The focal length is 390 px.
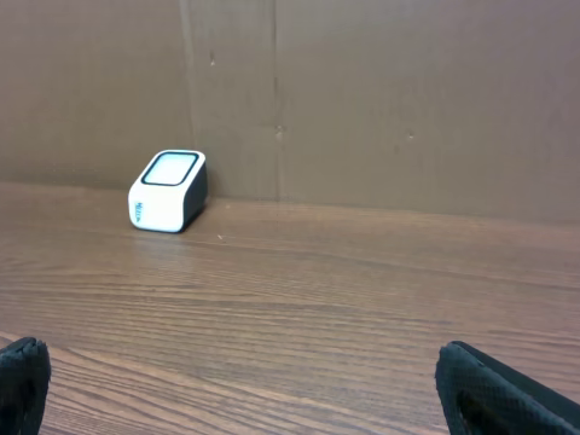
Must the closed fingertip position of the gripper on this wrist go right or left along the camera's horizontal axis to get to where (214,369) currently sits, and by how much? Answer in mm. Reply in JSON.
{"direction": "left", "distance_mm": 55}

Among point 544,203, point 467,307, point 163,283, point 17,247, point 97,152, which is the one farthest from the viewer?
point 97,152

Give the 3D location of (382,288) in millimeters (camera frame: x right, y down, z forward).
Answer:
(99, 76, 436)

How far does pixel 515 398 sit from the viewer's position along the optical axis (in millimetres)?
72

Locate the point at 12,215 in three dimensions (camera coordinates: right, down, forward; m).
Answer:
(-0.468, -0.003, 0.616)

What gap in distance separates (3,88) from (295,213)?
623 mm

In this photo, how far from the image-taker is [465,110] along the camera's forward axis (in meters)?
0.54

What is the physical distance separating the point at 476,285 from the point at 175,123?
1.631ft

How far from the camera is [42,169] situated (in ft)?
2.51

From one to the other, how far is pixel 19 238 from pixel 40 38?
1.181 ft

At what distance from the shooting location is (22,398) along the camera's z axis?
0.08 metres

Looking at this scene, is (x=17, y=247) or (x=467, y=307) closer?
(x=467, y=307)

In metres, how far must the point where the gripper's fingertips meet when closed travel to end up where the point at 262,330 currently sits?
0.29

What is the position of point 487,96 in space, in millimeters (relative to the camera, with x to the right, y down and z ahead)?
(253, -157, 529)

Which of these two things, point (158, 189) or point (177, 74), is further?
point (177, 74)

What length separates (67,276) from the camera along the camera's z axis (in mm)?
451

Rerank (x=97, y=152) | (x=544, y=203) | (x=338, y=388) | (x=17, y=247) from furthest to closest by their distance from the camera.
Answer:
(x=97, y=152) > (x=544, y=203) > (x=17, y=247) > (x=338, y=388)

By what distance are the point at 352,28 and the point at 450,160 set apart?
22.6 cm

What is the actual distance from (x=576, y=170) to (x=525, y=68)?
0.15 m

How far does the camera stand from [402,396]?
0.31m

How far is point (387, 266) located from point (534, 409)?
0.41 m

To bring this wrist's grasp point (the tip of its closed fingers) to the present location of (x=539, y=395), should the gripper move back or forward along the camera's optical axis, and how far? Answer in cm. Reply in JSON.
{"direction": "back", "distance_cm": 2.4}

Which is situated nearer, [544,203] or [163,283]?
[163,283]

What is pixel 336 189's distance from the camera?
627 millimetres

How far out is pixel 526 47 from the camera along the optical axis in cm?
49.8

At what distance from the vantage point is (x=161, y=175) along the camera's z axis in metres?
0.56

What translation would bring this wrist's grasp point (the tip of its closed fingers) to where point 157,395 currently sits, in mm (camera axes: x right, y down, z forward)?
(-96, 107, 208)
